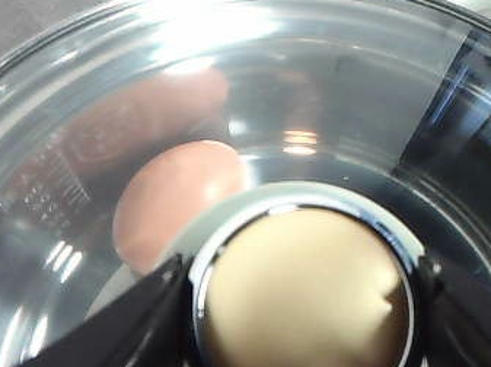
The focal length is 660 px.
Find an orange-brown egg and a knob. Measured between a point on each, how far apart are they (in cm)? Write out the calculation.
Orange-brown egg: at (177, 200), depth ≈ 22.1 cm
Knob: at (305, 313), depth ≈ 11.2 cm
Gap in the image plane ≈ 4.4 cm
Depth gap = 22.1 − 11.2 = 10.9 cm
Total distance = √(gap in the image plane² + depth gap²) = √(4.4² + 10.9²) = 11.8 cm
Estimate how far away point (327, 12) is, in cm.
22.4
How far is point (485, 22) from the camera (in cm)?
22.5
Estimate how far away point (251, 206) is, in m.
0.122
